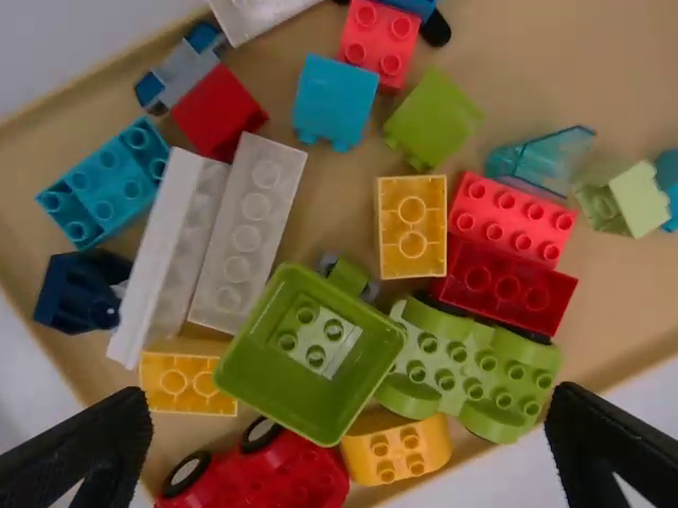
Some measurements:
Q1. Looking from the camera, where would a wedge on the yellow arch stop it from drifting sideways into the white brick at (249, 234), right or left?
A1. left

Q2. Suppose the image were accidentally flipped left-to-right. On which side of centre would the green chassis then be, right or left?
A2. left

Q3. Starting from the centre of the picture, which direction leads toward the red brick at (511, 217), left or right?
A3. right

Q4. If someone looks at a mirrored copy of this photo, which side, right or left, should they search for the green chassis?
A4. left

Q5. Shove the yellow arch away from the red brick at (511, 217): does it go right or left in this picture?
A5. left

